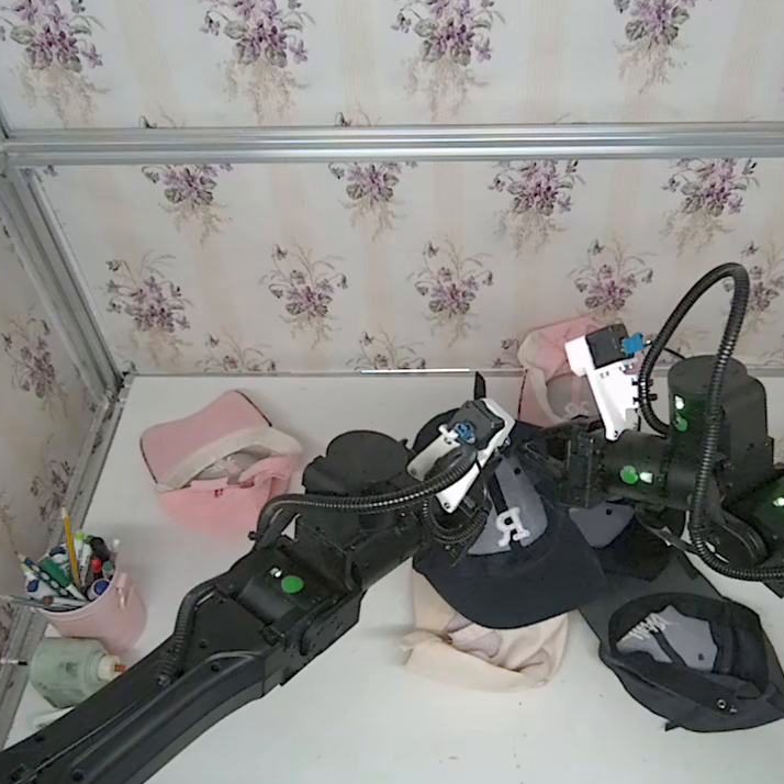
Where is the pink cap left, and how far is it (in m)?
(217, 468), 1.115 m
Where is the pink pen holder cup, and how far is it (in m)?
(79, 588), 0.905 m
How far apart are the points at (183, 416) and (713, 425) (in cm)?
86.4
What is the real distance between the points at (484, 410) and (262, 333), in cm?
70.8
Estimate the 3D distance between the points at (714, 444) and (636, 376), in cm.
11.7
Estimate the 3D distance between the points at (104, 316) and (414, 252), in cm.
47.5
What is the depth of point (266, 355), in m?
1.255
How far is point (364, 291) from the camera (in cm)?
117.6
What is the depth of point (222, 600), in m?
0.535
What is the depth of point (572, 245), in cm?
112.9
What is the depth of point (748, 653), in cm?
94.7
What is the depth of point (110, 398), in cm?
127.1
